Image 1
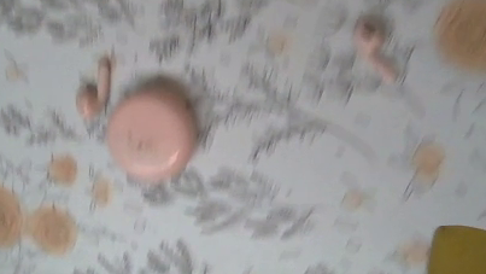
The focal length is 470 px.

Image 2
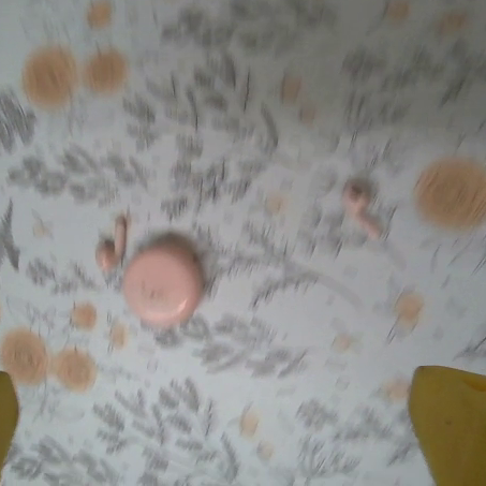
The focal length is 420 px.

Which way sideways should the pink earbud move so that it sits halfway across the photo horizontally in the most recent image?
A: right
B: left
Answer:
A
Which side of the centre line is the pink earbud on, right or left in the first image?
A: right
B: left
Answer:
B
